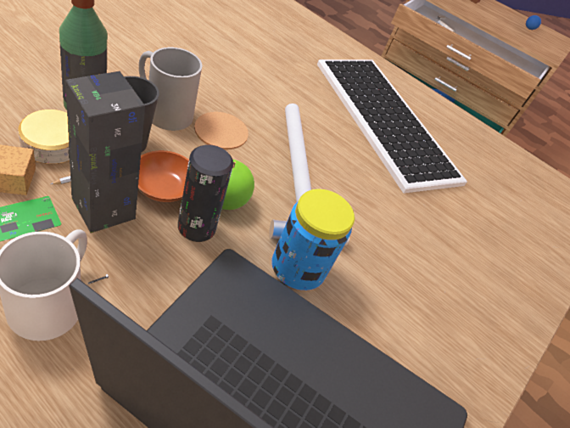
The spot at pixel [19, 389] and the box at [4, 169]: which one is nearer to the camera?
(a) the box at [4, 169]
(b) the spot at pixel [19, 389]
b
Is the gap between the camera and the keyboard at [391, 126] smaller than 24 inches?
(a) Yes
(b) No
b
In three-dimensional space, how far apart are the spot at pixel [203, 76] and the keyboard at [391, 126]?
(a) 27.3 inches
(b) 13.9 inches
b
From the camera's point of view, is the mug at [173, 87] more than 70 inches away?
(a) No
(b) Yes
a
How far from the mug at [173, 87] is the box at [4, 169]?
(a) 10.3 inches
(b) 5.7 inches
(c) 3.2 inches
a
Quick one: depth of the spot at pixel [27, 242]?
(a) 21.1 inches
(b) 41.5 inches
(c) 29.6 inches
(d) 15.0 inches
a
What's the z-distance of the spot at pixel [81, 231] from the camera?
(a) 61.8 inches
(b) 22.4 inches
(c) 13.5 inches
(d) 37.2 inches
b
